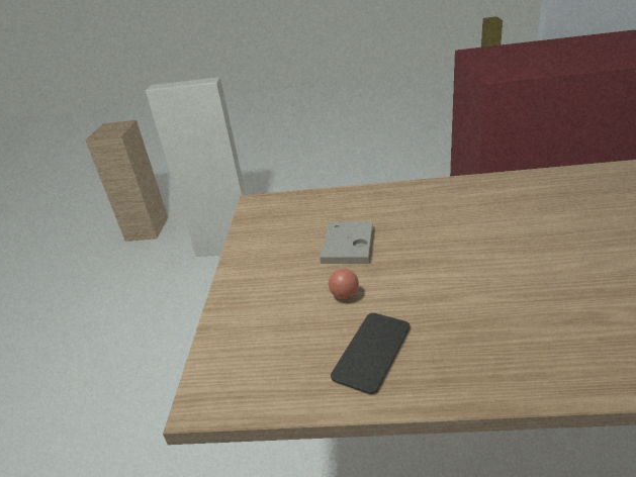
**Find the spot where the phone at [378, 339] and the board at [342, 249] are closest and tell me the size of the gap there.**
14.8 centimetres

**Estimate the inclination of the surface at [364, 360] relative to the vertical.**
90 degrees

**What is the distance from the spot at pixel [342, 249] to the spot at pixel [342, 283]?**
14.7 centimetres

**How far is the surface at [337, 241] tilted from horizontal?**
0 degrees

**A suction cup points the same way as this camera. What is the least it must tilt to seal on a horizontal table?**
57 degrees

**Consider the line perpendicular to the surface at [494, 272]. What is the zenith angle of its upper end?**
0 degrees

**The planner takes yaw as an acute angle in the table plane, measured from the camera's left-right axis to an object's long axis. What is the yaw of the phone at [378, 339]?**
62 degrees

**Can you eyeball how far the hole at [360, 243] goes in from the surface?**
1.0 centimetres

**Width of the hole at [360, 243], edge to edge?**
3.0 centimetres

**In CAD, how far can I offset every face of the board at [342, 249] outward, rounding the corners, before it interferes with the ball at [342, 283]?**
6.9 centimetres

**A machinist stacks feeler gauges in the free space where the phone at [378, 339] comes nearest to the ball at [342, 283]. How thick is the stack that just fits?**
4.8 centimetres

